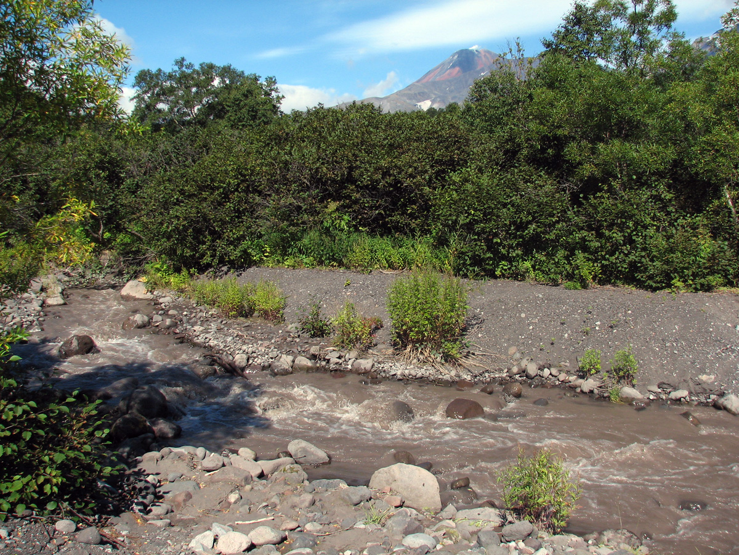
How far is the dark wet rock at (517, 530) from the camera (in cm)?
466.8
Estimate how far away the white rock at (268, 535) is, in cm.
436.3
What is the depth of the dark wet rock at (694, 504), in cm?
544.5
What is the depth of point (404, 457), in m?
6.379
